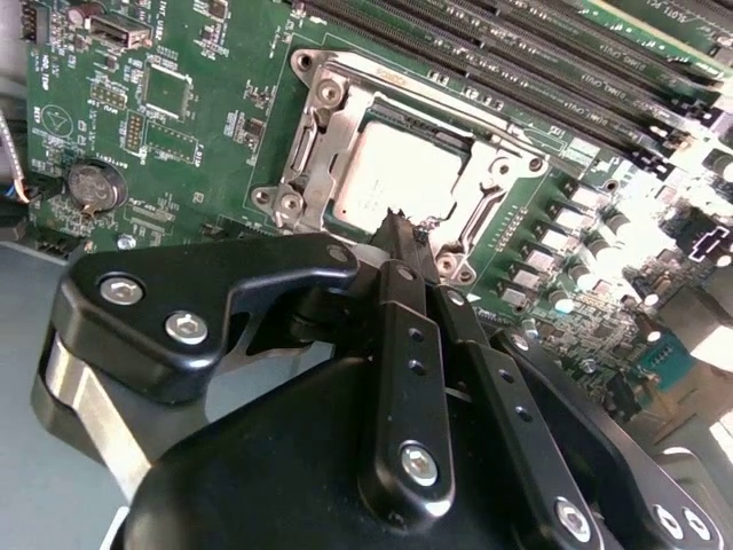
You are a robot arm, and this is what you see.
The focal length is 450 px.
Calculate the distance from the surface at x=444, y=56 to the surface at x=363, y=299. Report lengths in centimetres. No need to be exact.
My estimate is 9 centimetres.
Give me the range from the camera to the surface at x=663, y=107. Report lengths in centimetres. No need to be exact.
16 centimetres from the camera.
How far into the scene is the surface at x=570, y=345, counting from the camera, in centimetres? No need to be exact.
Maybe 22 centimetres.
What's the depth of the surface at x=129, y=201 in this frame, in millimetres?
Roughly 194 millimetres.
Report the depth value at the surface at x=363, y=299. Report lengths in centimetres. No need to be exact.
That's 11 centimetres.
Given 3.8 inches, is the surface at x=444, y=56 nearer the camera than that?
No.
